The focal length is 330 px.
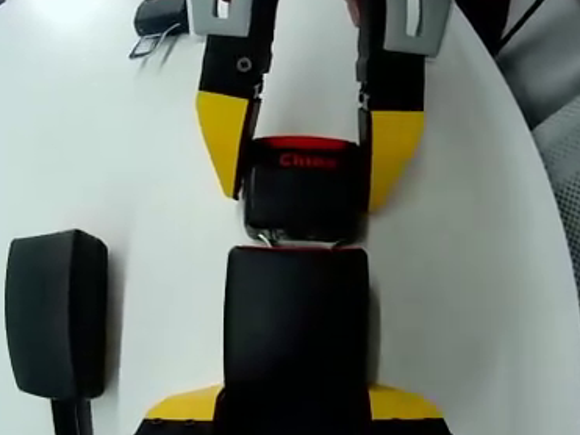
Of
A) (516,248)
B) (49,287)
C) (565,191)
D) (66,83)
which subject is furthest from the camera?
(66,83)

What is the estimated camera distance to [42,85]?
8.15 inches

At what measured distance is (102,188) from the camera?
161 millimetres

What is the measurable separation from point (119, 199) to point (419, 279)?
153mm

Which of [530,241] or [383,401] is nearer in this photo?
[383,401]

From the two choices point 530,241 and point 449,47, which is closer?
point 530,241

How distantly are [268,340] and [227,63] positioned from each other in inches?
3.89

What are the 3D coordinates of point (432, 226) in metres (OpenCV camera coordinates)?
(0.068, 0.004, 0.149)

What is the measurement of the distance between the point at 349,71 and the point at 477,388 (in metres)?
0.19

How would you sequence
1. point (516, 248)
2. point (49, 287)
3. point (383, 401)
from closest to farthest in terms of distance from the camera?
point (383, 401) → point (49, 287) → point (516, 248)

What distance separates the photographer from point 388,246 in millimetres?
145

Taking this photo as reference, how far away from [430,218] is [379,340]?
0.06m

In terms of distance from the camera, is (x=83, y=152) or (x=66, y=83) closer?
(x=83, y=152)

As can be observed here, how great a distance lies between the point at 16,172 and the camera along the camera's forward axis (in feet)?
0.56

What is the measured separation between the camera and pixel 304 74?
0.630ft

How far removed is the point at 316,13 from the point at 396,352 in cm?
23.9

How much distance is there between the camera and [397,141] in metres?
0.12

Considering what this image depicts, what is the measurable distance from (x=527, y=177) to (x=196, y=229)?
18.8cm

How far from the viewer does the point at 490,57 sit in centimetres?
20.8

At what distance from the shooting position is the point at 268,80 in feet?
0.62

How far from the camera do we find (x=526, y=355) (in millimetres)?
120

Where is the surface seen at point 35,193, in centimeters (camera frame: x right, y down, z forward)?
(-15.9, -1.7, 16.2)

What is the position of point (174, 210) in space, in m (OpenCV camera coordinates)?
(-0.056, -0.004, 0.155)
